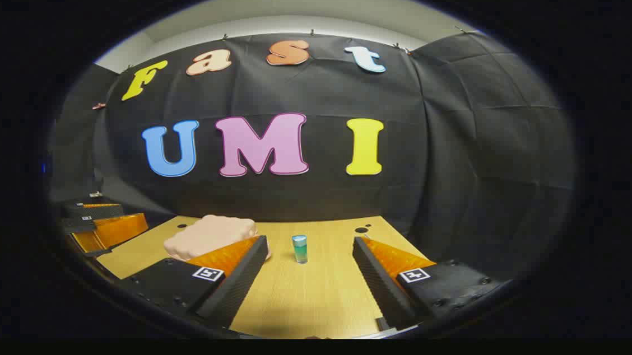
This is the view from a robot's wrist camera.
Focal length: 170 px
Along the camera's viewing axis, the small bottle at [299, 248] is 43.0 centimeters out.
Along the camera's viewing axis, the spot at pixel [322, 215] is 74.6 centimeters out.
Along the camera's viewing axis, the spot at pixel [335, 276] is 40.0 centimeters out.
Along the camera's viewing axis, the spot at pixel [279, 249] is 54.5 centimeters out.
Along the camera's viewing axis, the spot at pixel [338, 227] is 70.7 centimeters out.
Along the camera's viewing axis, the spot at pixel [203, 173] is 62.2 centimeters out.
